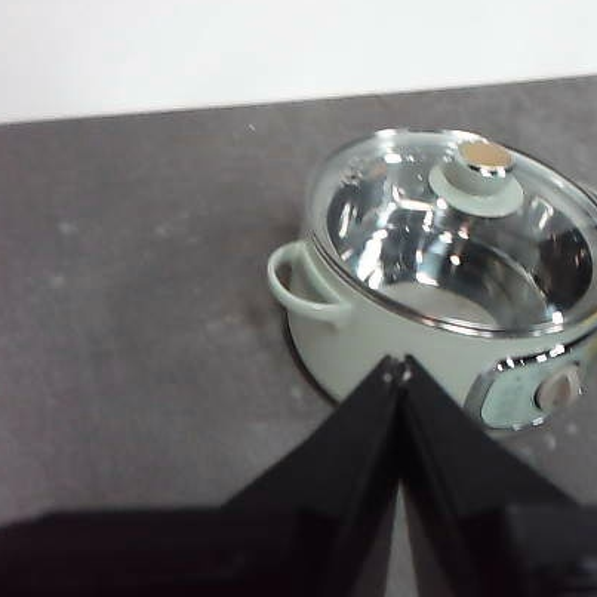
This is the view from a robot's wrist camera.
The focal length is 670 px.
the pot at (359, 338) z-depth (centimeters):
43.9
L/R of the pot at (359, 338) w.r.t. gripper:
left
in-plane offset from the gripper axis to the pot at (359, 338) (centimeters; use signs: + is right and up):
[-2.5, -14.1]
